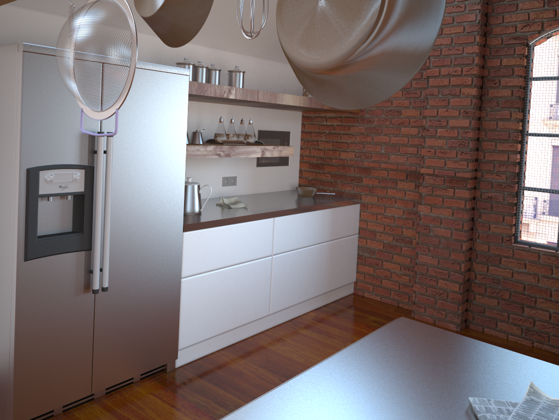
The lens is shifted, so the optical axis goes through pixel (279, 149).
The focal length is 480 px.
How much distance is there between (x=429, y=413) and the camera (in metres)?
0.95

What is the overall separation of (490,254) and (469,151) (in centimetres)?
79

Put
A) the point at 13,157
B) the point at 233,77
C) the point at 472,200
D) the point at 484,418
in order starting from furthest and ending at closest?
the point at 472,200, the point at 233,77, the point at 13,157, the point at 484,418

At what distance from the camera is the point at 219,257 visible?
305cm

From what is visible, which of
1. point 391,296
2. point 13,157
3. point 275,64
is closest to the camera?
point 13,157

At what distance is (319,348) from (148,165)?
1697mm

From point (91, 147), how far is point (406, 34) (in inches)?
82.1

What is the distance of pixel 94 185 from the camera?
93.2 inches

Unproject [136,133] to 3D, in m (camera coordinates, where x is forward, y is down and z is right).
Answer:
(2.53, -0.09, -0.75)

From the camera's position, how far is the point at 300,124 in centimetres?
474

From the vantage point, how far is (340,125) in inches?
176

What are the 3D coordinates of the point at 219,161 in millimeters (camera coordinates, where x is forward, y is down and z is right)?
(3960, 100, -493)

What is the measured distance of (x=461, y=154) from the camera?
11.8 feet

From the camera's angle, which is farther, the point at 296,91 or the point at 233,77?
the point at 296,91

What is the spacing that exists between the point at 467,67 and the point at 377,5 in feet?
10.9

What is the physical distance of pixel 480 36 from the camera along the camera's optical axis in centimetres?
354

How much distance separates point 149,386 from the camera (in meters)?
2.65

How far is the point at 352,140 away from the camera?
437 centimetres

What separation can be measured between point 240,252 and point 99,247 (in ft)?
3.50

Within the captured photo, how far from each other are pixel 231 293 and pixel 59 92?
168cm

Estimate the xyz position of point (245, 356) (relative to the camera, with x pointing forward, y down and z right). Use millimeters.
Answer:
(3059, 1315, -214)

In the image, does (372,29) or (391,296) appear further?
(391,296)
